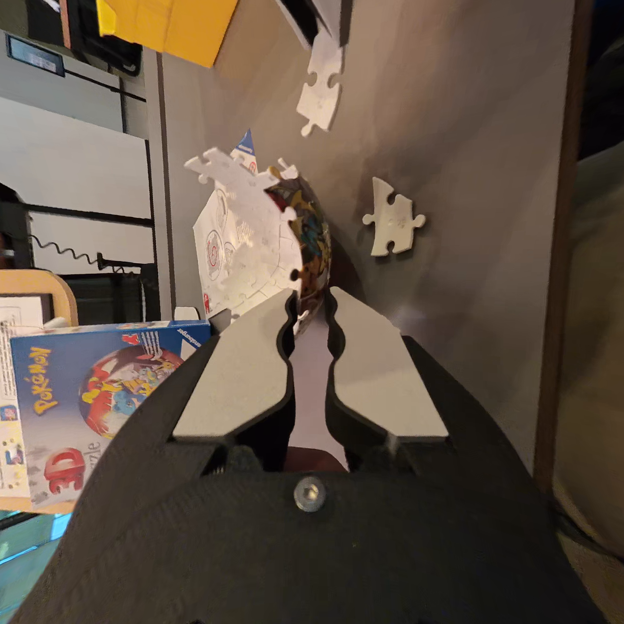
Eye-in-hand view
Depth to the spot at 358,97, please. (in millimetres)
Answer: 150 millimetres.
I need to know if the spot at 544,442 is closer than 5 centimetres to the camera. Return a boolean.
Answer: False
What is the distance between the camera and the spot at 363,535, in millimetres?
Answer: 44 millimetres.
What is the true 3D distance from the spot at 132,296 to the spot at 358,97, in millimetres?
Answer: 2208 millimetres.
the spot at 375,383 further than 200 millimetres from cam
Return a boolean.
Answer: False
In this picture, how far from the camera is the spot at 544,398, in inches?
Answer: 3.8 inches.
